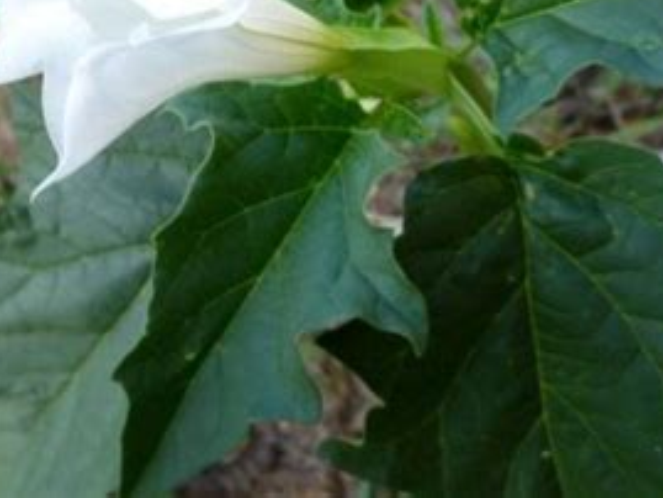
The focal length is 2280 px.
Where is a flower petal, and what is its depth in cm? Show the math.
Pixel: (163, 80)
Edges: (65, 119), (321, 48)
Apparent size = sqrt((321 - 65)**2 + (119 - 48)**2) = 266 px
Physical size ~ 4.4 cm
Depth = focal length * physical size / apparent size = 2280 * 4.4 / 266 = 37.7 cm
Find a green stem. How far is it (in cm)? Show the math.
Pixel: (476, 109)
Edges: (457, 65), (496, 156)
Apparent size = sqrt((496 - 457)**2 + (156 - 65)**2) = 99 px
Physical size ~ 2.0 cm
Depth = focal length * physical size / apparent size = 2280 * 2.0 / 99 = 46.1 cm
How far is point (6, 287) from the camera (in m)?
0.501
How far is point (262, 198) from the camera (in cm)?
41.8
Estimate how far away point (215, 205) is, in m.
0.413
